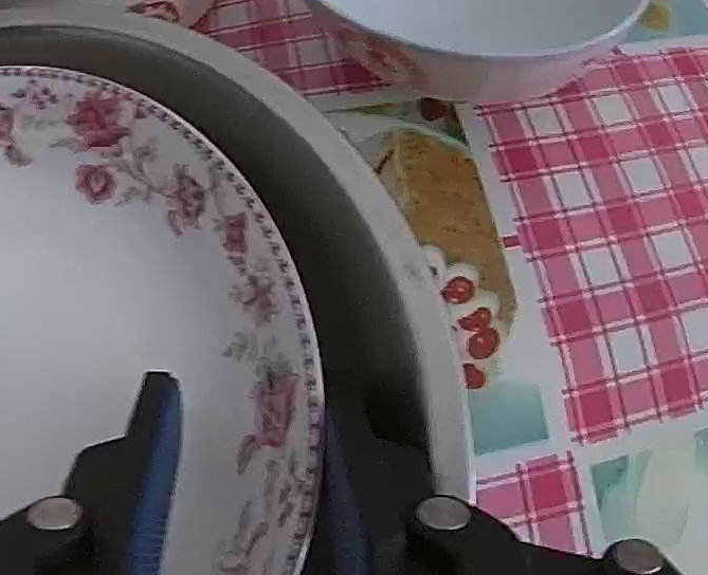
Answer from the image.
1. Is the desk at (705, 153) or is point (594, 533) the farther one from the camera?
The desk at (705, 153), it's more distant.
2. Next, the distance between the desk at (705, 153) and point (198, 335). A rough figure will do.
Roughly 0.17 m.
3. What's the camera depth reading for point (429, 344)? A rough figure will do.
It's roughly 0.12 m from the lens.
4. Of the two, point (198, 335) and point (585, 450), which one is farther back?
Point (585, 450) is further.
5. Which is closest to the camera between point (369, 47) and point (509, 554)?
Point (509, 554) is closest.
